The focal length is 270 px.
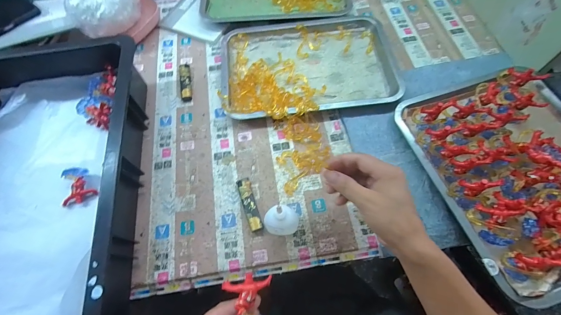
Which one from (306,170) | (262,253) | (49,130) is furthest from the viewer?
(49,130)

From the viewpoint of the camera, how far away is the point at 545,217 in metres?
0.324

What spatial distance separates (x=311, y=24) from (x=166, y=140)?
1.153 ft

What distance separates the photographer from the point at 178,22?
55.6 cm

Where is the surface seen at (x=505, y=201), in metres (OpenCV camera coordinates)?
(0.286, 0.056, 0.338)

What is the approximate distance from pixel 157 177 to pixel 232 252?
16.8 centimetres

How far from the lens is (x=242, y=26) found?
534 mm

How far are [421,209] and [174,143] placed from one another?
0.396 m

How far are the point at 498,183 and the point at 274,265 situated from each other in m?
0.312

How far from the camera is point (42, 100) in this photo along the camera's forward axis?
1.536ft

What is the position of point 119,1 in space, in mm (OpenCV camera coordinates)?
(-296, -287, 488)

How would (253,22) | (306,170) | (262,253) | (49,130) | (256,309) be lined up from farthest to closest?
1. (253,22)
2. (49,130)
3. (306,170)
4. (262,253)
5. (256,309)

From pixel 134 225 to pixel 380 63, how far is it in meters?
0.494

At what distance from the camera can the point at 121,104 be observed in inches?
14.34

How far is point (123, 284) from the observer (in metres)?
0.344

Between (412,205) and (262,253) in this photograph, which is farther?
(262,253)

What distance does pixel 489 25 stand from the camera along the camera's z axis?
1.747 feet

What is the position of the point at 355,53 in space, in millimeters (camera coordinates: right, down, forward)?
(142, -197, 506)

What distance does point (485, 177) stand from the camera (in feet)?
1.275

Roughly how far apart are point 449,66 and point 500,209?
28.0 cm

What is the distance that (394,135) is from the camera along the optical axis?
43.1 centimetres

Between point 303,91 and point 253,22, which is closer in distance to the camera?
point 303,91

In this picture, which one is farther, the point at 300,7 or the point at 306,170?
the point at 300,7
